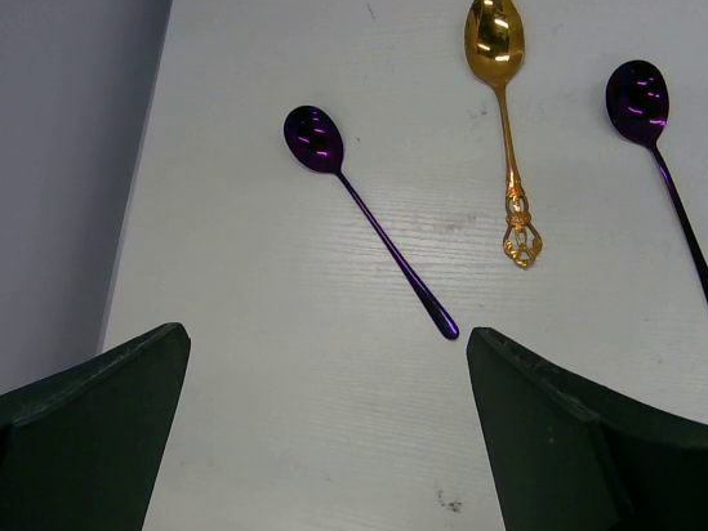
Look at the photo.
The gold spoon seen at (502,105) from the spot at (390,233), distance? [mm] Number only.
125

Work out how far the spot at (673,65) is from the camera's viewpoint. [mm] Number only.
351

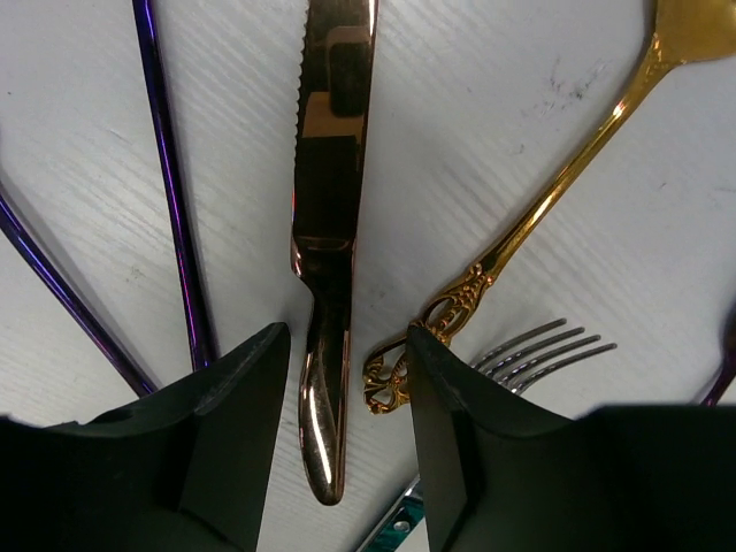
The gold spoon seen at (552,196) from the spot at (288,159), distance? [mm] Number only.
79

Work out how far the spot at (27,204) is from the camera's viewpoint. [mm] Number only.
128

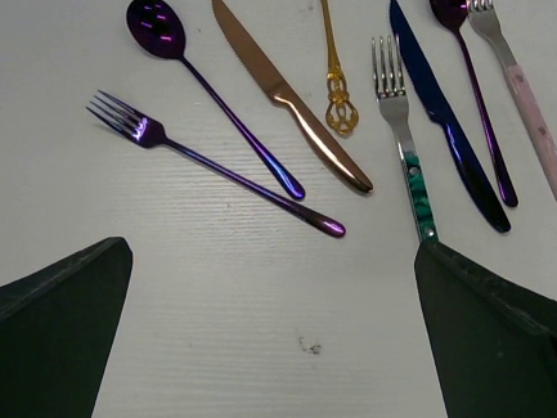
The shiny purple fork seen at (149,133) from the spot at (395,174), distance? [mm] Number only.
189

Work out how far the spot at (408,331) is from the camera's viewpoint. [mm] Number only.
348

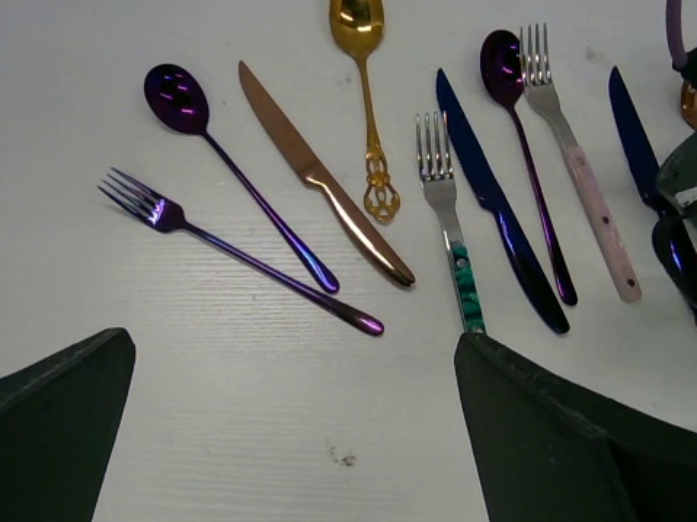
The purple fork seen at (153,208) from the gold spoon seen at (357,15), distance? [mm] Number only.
208

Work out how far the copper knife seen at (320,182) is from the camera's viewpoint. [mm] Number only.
401

